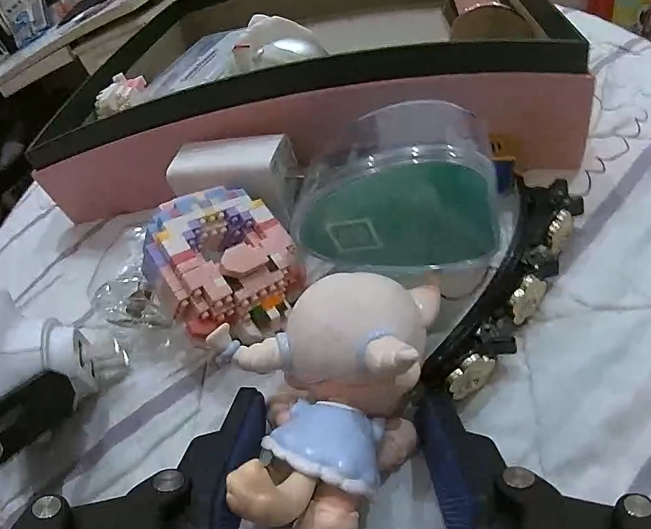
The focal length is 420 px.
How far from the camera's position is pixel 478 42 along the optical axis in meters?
0.127

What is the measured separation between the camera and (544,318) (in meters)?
0.121

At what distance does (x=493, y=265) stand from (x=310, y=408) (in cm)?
8.0

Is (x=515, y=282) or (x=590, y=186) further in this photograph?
(x=590, y=186)

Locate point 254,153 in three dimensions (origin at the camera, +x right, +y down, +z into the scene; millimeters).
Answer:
(-27, -42, 155)

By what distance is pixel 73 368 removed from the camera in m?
0.125

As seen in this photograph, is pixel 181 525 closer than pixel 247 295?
Yes

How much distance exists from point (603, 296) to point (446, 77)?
9.3 cm

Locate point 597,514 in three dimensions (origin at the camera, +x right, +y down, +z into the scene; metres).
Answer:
(0.054, 0.049, 0.061)

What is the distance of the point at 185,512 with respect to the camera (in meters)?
0.069

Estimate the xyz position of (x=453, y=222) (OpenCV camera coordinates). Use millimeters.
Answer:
(39, -13, 124)

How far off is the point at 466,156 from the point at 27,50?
190.2cm

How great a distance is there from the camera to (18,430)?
0.321ft

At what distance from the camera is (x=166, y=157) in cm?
18.4

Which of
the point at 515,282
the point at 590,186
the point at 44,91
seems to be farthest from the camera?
the point at 44,91

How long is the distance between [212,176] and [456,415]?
123 millimetres

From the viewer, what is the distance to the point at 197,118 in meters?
0.166

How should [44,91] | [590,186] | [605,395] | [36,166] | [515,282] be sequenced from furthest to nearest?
[44,91] → [36,166] → [590,186] → [515,282] → [605,395]

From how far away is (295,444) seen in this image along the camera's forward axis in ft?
0.308

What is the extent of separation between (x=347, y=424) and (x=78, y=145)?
18.6 centimetres

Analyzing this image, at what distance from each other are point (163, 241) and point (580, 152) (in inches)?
6.43

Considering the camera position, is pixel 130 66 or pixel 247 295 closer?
pixel 247 295

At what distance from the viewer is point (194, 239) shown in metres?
0.131
